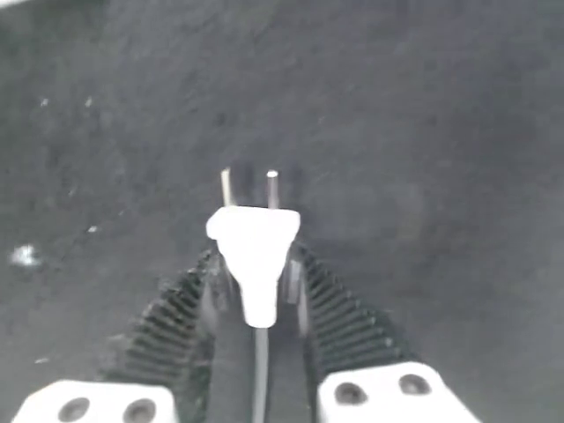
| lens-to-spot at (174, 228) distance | 120mm |
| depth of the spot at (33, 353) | 128mm |
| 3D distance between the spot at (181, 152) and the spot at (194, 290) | 39mm |
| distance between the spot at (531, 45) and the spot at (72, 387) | 144mm |
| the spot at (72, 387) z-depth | 75mm |
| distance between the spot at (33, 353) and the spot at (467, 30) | 163mm |
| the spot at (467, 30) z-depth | 113mm |
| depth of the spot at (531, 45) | 117mm |
